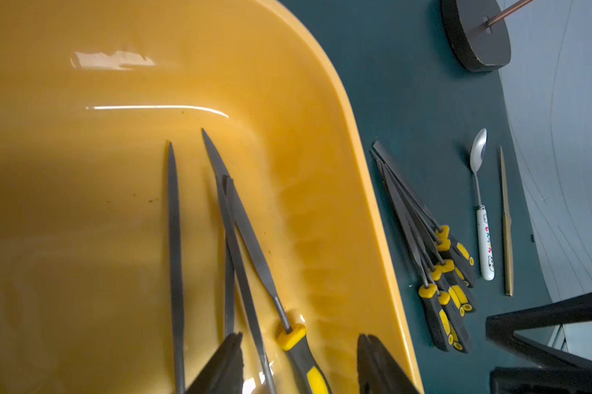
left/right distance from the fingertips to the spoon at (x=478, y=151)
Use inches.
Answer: right: 8.8 in
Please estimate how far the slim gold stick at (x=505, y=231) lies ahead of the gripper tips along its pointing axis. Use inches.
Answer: approximately 9.7 in
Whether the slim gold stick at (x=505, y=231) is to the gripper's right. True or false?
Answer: true
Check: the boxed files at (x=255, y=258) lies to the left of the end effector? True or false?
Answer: true
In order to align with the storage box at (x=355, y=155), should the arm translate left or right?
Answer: right
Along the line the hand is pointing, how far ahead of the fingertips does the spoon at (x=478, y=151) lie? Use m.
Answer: approximately 0.254 m
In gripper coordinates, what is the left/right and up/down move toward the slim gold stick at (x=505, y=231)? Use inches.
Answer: right: 11.5 in; down: 4.0 in
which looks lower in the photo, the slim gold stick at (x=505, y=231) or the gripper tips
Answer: the gripper tips
